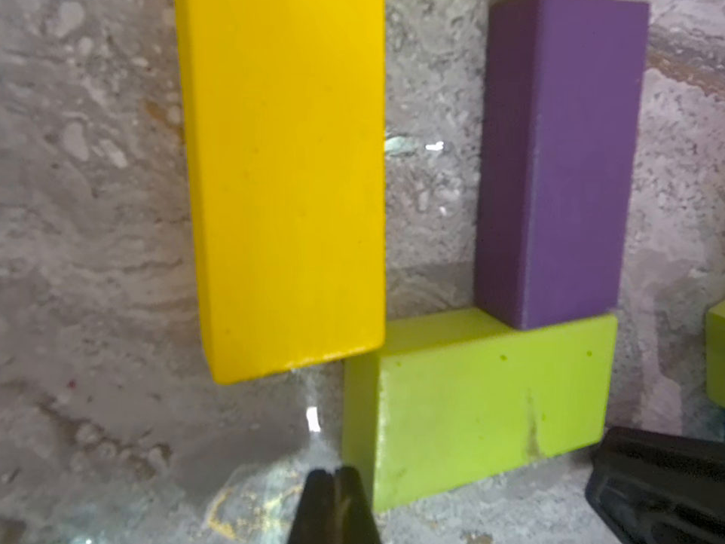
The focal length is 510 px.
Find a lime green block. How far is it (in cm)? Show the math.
Position in the image: (472, 398)
Edges: (454, 311), (505, 470)
Size in the image = √((505 - 454)² + (470 - 311)²) = 167 px
Physical size ≈ 3.3 cm
Depth = focal length × physical size / size in the image = 510 × 3.3 / 167 = 10.1 cm
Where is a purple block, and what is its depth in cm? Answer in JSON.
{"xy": [567, 44], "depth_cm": 9.3}
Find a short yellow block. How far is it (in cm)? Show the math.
Position in the image: (281, 15)
Edges: (188, 164), (383, 161)
Size in the image = √((383 - 188)² + (164 - 161)²) = 195 px
Physical size ≈ 3.0 cm
Depth = focal length × physical size / size in the image = 510 × 3.0 / 195 = 7.8 cm
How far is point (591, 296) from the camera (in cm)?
10.8
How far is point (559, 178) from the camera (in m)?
0.10
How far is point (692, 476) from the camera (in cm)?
11.6
